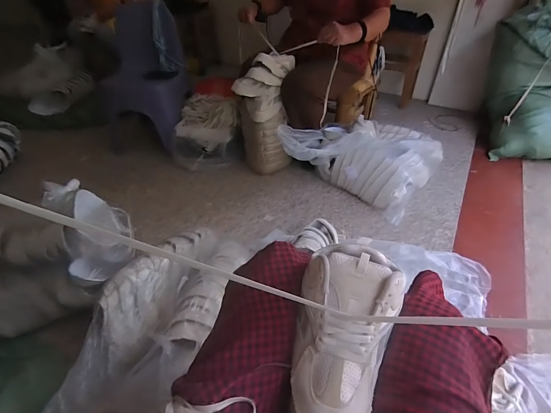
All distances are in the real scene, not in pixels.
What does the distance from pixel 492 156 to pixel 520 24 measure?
54.4 centimetres

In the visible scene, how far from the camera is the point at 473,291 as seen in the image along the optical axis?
90.2cm

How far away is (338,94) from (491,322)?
3.595ft

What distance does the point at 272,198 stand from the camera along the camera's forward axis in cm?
124.3

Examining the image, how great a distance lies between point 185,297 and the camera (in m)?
0.742

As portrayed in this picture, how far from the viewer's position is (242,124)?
132.9cm

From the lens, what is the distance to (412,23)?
5.529ft

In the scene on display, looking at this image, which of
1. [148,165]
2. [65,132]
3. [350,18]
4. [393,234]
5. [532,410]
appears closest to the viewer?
[532,410]

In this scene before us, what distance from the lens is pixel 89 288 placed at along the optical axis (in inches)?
31.17

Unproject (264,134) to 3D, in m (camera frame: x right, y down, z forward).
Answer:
(-0.044, -0.286, 1.252)

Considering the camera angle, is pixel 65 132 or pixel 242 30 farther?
pixel 65 132

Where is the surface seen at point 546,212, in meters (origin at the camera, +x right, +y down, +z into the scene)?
(1.029, 0.023, 1.174)

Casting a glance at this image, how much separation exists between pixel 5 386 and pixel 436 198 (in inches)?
56.27

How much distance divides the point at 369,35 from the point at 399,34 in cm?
76.0

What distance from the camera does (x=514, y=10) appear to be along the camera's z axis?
143.8 centimetres

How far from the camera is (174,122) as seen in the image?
55.48 inches

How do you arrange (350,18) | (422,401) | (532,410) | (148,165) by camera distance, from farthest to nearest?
(148,165) > (350,18) > (532,410) > (422,401)

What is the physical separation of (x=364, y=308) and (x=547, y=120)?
57.82 inches

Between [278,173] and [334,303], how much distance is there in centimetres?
106.2

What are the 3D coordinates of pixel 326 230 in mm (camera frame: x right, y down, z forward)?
(163, 75, 994)

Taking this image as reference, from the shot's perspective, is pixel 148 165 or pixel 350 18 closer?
pixel 350 18

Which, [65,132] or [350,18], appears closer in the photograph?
[350,18]

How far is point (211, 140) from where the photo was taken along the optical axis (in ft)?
4.535
